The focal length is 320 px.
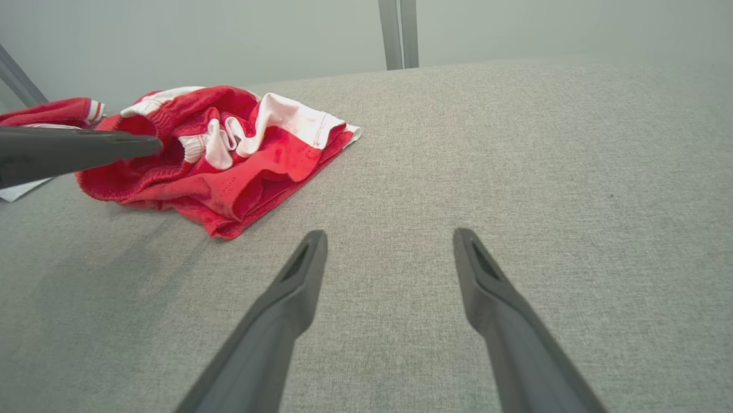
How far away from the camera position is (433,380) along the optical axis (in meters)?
0.170

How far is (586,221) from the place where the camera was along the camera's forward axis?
0.213m

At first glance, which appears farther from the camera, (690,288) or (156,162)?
(156,162)

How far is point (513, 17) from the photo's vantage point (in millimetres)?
648

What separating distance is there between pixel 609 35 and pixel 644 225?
66.4 centimetres

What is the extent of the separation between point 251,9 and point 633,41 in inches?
32.44

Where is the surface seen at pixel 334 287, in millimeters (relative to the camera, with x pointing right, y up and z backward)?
(-21, -54, -212)

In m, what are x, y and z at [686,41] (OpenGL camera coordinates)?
(0.683, 0.354, -0.625)

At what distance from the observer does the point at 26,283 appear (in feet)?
0.879

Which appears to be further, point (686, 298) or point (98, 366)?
point (98, 366)

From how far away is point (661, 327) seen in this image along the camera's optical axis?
0.539ft

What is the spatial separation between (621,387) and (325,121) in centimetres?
27.8

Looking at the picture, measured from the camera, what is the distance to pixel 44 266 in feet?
0.903

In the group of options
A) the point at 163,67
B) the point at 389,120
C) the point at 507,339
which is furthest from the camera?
the point at 163,67

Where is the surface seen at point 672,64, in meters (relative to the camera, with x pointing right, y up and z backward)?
(0.365, 0.170, -0.353)

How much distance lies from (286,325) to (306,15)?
76.3 cm

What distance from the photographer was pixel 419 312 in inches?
7.59

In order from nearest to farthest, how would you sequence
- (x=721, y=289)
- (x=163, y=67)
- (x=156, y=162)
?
(x=721, y=289) < (x=156, y=162) < (x=163, y=67)

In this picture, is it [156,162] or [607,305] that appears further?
[156,162]

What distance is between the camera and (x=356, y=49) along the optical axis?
0.731 meters

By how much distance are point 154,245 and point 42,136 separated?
12.7 centimetres

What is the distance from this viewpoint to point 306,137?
11.53 inches

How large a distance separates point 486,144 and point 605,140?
0.330ft
